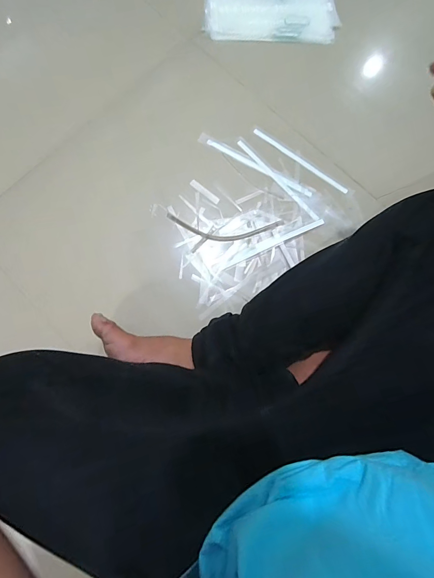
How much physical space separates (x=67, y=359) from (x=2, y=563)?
188mm

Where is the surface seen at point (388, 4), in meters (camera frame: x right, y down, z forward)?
(0.577, -0.956, 1.049)

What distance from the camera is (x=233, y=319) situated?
512 mm

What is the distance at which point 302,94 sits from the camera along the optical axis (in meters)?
0.680

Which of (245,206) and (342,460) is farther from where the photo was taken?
(245,206)

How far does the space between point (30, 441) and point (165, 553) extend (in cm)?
19.1

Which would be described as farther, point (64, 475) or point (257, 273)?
point (257, 273)

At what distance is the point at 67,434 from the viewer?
0.407m

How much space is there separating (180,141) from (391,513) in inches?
24.96

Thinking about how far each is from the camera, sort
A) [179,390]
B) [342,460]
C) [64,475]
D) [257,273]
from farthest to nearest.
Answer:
[257,273] → [179,390] → [64,475] → [342,460]

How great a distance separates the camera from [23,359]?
1.311 feet

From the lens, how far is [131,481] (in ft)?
1.365

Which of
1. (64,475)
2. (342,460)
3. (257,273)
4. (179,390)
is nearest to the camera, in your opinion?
(342,460)

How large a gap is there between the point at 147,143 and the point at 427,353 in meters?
0.582

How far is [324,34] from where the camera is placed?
67.0 cm

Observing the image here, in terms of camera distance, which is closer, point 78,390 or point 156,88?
point 78,390

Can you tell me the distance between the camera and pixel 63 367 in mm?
420

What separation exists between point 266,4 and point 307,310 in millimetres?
677

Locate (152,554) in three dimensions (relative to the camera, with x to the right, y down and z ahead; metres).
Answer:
(-0.070, 0.283, 0.389)

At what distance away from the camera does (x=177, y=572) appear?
0.386m

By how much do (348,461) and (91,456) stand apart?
0.285m

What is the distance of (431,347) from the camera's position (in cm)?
39.8

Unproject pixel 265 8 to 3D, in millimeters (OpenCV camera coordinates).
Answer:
(105, -607, 669)
